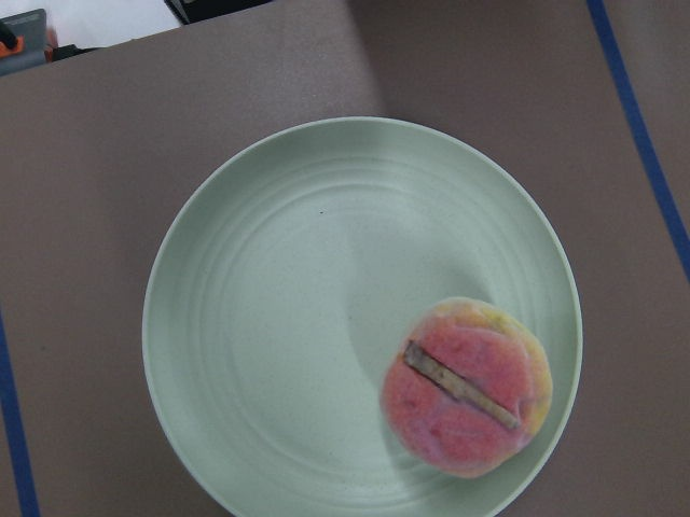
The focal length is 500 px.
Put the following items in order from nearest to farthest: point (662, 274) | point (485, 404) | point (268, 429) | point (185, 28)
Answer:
point (485, 404) < point (268, 429) < point (662, 274) < point (185, 28)

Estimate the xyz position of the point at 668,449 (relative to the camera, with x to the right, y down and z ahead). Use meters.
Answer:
(0.184, 0.110, 0.281)

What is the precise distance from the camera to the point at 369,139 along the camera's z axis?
0.930 ft

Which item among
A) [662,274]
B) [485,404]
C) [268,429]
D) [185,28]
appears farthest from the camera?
[185,28]

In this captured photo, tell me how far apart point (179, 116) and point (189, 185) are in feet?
0.146

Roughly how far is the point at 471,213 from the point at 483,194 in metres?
0.013

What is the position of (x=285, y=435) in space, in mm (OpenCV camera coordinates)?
(-33, 99, 274)

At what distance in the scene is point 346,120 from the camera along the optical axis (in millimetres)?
277

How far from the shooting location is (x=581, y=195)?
30.0 centimetres

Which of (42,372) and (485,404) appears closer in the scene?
(485,404)

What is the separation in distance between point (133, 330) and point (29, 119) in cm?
14.8

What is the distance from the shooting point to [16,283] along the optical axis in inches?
11.54

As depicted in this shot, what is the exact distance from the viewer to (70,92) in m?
0.309

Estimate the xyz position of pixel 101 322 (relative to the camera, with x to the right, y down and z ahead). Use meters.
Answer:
(-0.142, 0.038, 0.290)

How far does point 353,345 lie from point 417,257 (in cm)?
6.3

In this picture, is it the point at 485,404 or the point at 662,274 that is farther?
the point at 662,274

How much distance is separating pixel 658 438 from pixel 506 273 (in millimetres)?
128

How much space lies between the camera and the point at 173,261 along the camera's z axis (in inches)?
10.54

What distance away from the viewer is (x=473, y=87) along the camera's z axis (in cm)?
30.9

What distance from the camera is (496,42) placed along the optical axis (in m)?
0.314

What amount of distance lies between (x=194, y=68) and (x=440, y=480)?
0.926ft

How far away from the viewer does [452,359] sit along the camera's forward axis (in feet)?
0.709

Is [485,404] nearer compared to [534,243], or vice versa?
[485,404]
